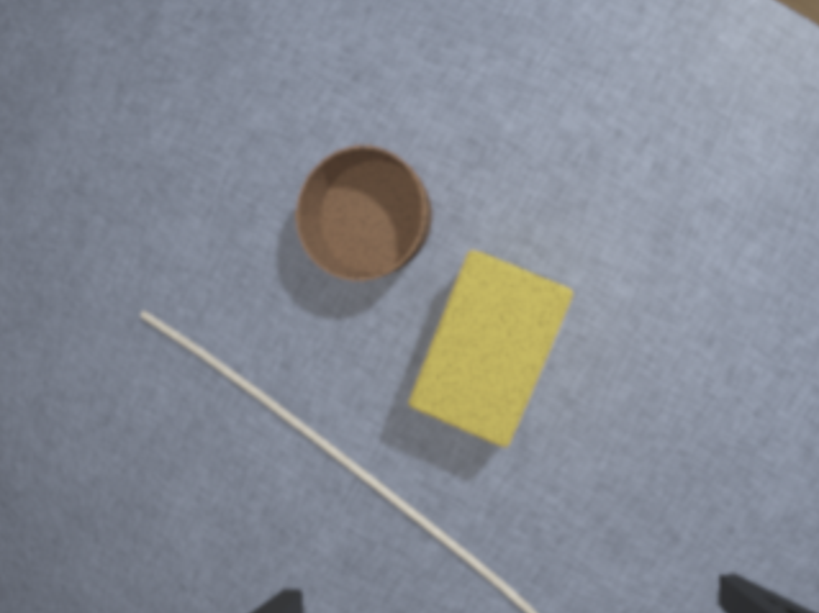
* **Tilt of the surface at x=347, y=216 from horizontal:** 0°
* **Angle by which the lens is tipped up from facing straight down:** 14°
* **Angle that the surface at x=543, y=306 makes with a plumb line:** 90°
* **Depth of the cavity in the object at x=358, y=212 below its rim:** 1.2 inches
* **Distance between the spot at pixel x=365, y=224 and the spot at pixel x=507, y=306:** 4.2 inches
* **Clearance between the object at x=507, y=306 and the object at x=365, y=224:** 1.1 inches
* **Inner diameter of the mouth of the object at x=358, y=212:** 2.9 inches
